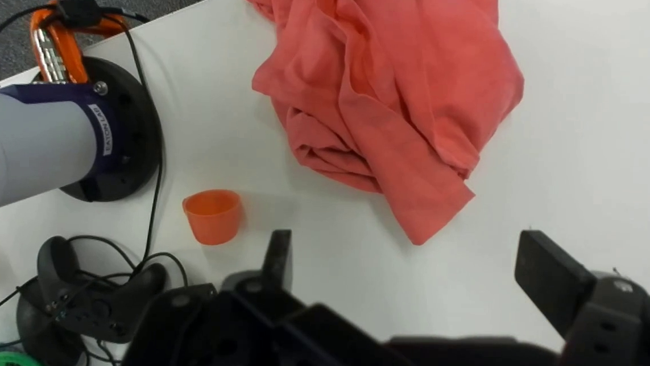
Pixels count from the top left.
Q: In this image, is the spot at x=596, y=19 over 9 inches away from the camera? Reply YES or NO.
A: YES
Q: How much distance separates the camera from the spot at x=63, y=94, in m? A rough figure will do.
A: 0.40 metres
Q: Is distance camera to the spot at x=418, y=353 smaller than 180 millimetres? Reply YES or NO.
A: YES
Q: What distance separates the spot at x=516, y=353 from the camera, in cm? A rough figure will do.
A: 9 centimetres
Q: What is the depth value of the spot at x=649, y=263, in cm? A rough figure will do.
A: 42 centimetres
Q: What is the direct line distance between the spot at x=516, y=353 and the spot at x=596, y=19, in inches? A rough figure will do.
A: 15 inches
